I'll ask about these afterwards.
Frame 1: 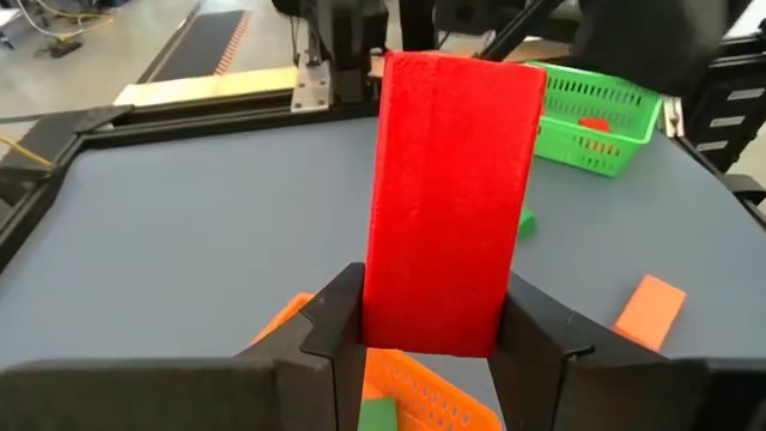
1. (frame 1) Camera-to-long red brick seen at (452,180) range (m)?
0.077
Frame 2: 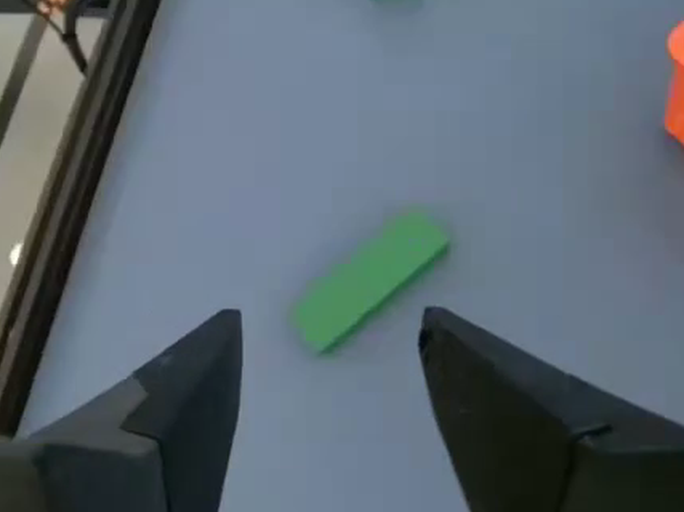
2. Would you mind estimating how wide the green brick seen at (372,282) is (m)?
0.025
